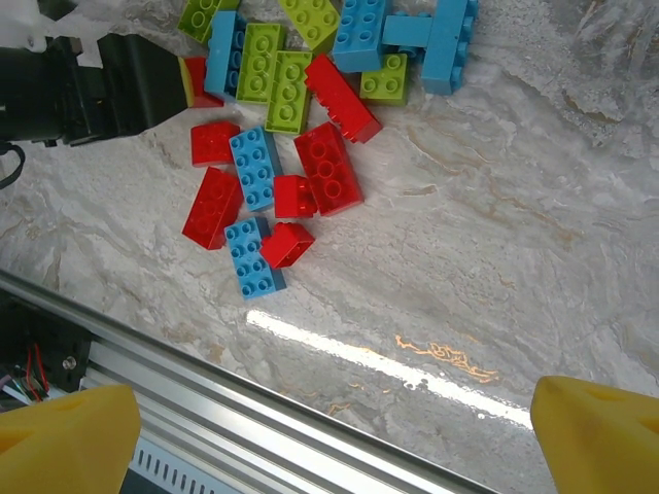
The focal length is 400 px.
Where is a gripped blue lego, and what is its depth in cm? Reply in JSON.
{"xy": [228, 40], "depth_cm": 31.5}
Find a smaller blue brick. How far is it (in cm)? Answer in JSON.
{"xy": [259, 280], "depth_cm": 32.3}
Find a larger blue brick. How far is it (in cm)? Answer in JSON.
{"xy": [357, 41], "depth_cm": 27.2}
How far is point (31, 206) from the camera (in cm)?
44.3
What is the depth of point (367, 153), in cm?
31.2
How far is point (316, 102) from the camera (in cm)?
32.4
